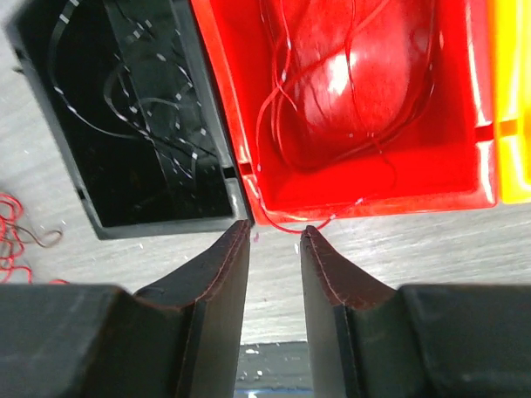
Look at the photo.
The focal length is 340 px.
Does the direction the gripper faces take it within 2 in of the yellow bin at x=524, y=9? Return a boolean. False
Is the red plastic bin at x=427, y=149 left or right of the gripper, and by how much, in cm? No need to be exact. About 10 cm to the right.
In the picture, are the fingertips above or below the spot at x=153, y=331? The fingertips appear above the spot at x=153, y=331 in the picture.
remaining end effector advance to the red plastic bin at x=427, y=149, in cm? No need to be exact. Looks like 8 cm.
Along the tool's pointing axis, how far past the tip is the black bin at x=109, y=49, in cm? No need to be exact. It's 15 cm.
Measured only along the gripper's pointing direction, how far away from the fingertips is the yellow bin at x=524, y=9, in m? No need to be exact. That'd be 0.05 m.
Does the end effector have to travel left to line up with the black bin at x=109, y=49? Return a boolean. True
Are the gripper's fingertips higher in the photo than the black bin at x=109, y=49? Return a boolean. False.
